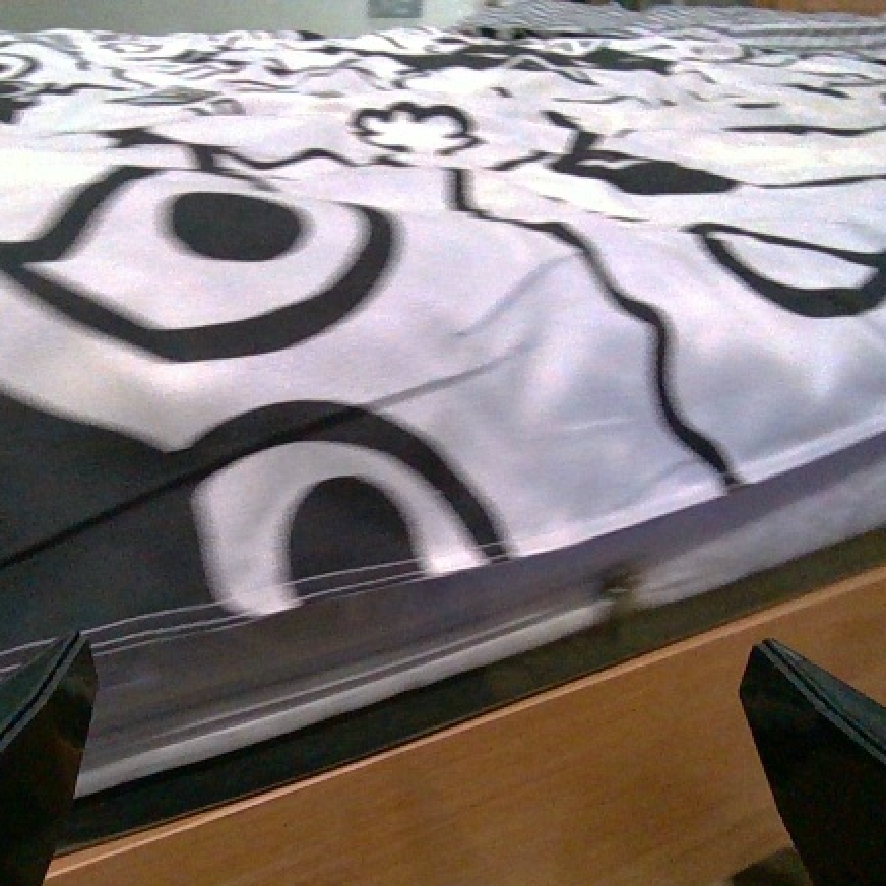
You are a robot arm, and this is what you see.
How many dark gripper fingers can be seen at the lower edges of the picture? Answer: Two fingers
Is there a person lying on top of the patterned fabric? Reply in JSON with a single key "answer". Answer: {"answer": "no"}
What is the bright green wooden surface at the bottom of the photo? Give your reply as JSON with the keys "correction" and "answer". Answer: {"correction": "The surface at the bottom is brown, not green.", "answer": "It is a brown, wood-look panel or board below the edge of the fabric."}
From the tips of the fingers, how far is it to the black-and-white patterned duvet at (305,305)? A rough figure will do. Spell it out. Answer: Ten centimetres.
